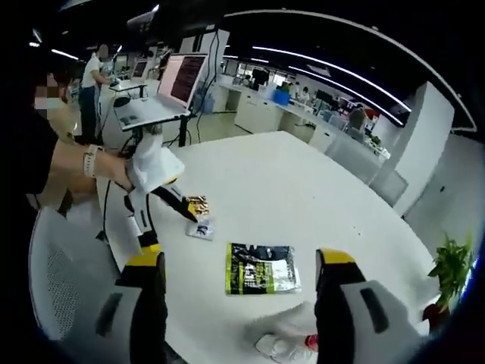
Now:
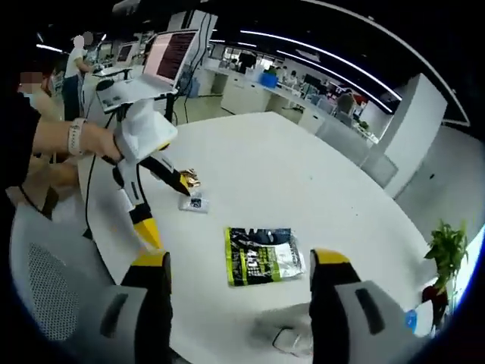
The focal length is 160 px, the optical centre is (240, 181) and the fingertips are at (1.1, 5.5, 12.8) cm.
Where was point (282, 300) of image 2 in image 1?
[273, 310]
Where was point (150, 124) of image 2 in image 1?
[157, 161]
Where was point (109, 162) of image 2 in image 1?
[122, 188]
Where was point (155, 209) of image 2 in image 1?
[163, 234]
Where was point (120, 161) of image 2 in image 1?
[130, 191]
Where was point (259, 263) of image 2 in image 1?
[256, 276]
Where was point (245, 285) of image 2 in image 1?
[241, 294]
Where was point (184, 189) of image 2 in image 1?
[192, 216]
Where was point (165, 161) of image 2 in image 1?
[174, 190]
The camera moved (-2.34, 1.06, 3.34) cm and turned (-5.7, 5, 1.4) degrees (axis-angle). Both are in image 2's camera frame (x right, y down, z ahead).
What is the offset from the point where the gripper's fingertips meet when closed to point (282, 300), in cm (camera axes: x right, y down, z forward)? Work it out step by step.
Match in image 1: (273, 310)
Lens distortion: noticeable, but triangulation still works here
With the camera's turn undone = (273, 310) rotated by (5.7, -5, -1.4) degrees = (260, 283)
Parallax in x = 260 - 282 = -22 px
Pixels from centre = 260 - 240 = 20 px
Depth = (focal length * move right - pixels from centre * move ahead) / parallax = (160 * (-2.34) - 20 * 3.34) / (-22) = (-374.4 - 66.8) / (-22) = -441.2 / (-22) = 20.1 cm
Right of the camera ≈ 6.8 cm
Down from the camera ≈ 19.6 cm
From the fingertips = (right, down, depth) - fingertips = (6.8, 19.6, 20.1) - (1.1, 5.5, 12.8) = (5.7, 14.1, 7.3) cm
Would the fingertips close on that exact spot? no
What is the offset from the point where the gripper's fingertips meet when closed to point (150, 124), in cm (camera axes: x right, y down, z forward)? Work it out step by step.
Match in image 1: (157, 161)
Lens distortion: too large to triangulate
Depth by eye ≈ 16.9 cm
Right of the camera ≈ -11.4 cm
Down from the camera ≈ -7.1 cm
From the fingertips = (right, down, depth) - fingertips = (-11.4, -7.1, 16.9) - (1.1, 5.5, 12.8) = (-12.5, -12.6, 4.1) cm
Would the fingertips close on that exact spot? no
